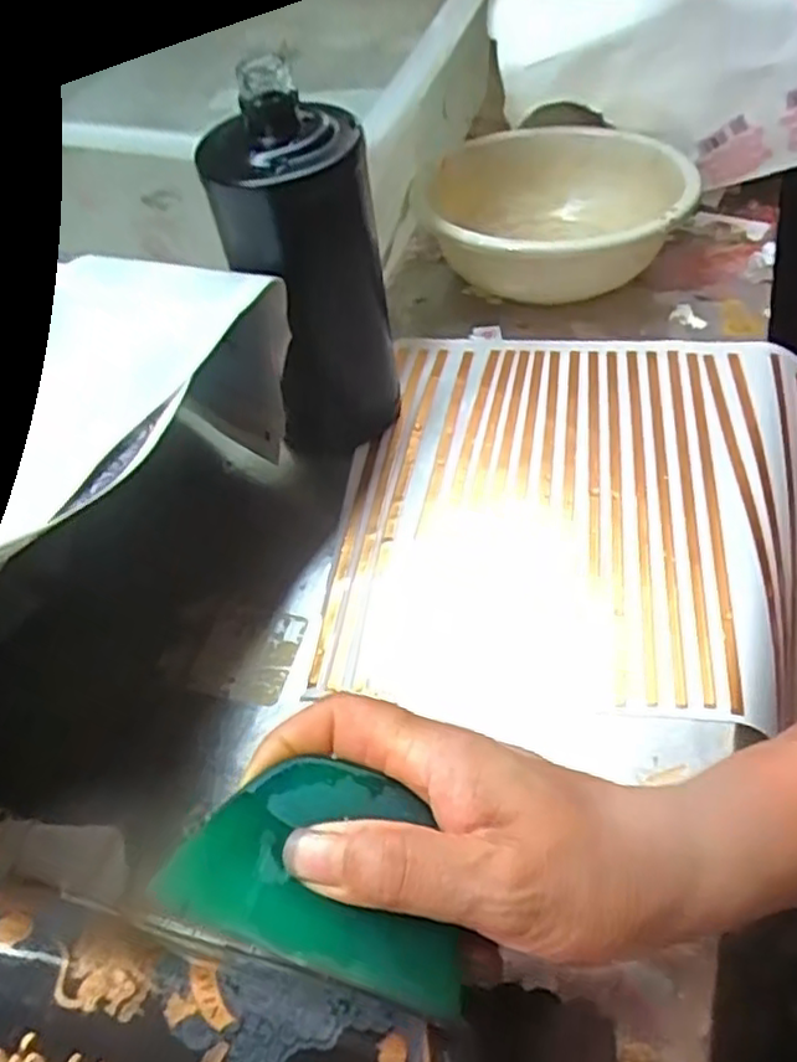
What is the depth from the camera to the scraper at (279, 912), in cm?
22.5
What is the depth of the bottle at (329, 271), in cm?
41.5
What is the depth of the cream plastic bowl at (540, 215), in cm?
58.3
